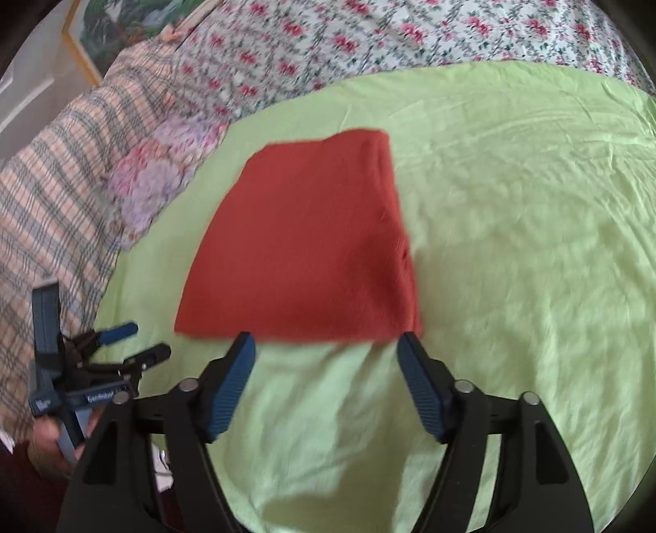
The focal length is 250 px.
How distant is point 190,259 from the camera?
1.147 feet

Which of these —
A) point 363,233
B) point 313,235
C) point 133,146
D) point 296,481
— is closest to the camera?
point 296,481

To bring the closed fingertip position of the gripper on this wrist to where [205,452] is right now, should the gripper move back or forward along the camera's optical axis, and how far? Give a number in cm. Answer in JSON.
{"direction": "back", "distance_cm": 8.2}

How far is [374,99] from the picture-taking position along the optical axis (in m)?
0.376

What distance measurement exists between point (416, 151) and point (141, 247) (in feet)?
1.988

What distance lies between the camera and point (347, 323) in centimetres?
16.1

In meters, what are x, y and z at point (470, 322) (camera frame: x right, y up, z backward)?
(0.092, -0.033, -0.140)

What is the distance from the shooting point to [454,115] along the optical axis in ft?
0.951

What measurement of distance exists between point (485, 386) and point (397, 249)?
0.107m

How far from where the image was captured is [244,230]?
25.7cm

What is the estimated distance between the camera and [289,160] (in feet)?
1.062

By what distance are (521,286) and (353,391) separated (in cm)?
13.5

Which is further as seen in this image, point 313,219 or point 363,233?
point 313,219

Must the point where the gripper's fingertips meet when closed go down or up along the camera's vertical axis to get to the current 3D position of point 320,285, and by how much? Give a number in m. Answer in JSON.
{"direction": "up", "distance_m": 0.026}

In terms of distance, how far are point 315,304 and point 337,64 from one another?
1.713 feet

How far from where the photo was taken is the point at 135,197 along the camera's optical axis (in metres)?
0.506

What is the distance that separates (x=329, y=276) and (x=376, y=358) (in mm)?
68

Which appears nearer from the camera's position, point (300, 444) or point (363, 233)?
point (300, 444)

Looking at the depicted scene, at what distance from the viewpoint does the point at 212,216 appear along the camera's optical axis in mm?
407

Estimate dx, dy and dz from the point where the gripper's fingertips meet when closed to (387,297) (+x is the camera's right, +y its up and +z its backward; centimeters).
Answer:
(3.8, 2.0, -2.8)

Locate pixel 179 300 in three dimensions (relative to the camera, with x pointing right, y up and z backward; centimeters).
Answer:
(-19.7, -3.9, -29.5)

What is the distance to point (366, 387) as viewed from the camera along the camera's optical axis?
6.11 inches

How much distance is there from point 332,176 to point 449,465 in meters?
0.260

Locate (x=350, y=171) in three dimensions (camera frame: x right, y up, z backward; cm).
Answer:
(2.5, 10.4, -24.8)

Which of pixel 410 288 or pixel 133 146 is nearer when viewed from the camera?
pixel 410 288

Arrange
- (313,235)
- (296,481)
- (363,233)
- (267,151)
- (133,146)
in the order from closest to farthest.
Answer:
1. (296,481)
2. (363,233)
3. (313,235)
4. (267,151)
5. (133,146)

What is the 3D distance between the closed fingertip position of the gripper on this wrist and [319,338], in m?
0.038
